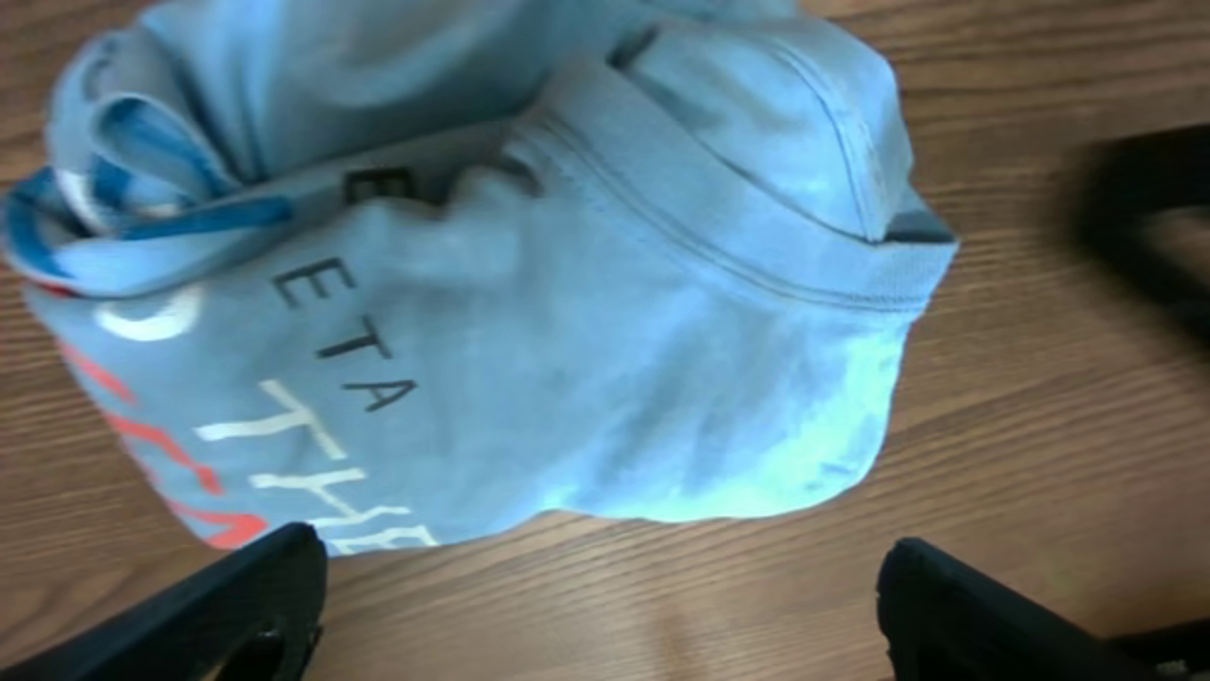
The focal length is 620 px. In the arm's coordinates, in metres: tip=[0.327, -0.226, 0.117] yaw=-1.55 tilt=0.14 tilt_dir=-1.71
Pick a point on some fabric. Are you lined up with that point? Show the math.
Fabric: pixel (481, 261)
Spot straight below the gripper: (571, 374)
Offset right in the picture ≈ -0.018 m
Offset up in the picture ≈ 0.027 m
Picture right, in the arm's axes = (cos(yaw), sin(yaw)) = (cos(-1.55), sin(-1.55)) = (0.021, -1.000)
Picture up, in the arm's axes = (-sin(yaw), cos(yaw)) = (1.000, 0.021)
Move = offset right · picture right + offset up · picture up = -0.018 · (0.021, -1.000) + 0.027 · (1.000, 0.021) = (0.027, 0.019) m
Target = tip + move = (0.327, -0.226) + (0.027, 0.019) = (0.354, -0.207) m
Distance to move = √(0.027² + 0.019²) = 0.033 m
Lined up (within 0.02 m)? 0.033 ≥ 0.02, so no
